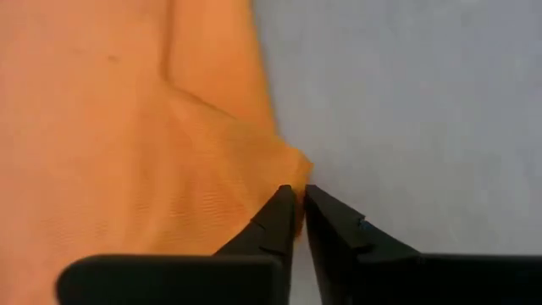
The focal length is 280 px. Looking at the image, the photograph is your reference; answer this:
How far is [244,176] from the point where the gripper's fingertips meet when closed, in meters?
0.040

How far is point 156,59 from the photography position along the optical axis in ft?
0.538

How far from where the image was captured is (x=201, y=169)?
0.479 feet

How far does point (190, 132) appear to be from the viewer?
0.151 meters

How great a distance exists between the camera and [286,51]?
159 millimetres

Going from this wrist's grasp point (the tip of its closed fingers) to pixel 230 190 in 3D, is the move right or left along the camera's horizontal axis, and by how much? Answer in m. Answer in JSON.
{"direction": "left", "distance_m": 0.032}

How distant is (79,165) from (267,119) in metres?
0.113

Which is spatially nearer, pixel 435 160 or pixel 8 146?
pixel 435 160

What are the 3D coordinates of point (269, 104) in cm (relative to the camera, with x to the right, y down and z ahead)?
(-0.2, -2.8, 15.3)

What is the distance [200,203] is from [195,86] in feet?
0.221

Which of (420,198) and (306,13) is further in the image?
(306,13)

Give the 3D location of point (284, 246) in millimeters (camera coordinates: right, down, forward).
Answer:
(2, 21, 63)

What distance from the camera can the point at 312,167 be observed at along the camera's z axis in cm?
14.3

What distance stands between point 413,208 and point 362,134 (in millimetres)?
45

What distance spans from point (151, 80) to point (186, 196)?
73mm

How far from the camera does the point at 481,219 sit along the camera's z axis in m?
0.130

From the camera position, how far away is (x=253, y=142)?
146mm

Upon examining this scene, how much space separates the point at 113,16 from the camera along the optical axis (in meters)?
0.175

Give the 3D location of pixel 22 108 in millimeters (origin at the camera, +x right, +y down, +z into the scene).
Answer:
(-157, -29, 170)

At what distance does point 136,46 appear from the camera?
16.8 centimetres

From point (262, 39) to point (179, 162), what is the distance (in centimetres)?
8.6

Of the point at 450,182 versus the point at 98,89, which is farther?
the point at 98,89

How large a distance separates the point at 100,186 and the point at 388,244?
0.507 feet

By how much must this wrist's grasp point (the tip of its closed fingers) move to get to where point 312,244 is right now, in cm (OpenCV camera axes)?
(0.3, 1.1, -1.7)

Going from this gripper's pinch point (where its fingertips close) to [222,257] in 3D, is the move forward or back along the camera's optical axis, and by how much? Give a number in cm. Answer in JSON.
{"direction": "back", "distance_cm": 7.3}
